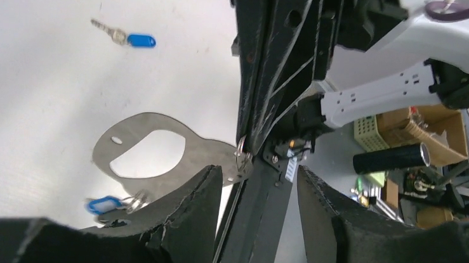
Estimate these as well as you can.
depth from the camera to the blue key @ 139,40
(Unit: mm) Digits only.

455

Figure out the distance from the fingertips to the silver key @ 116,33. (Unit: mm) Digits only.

409

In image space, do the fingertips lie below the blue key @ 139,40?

yes

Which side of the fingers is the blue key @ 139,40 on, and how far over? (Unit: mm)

left 203

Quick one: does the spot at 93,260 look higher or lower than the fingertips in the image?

lower

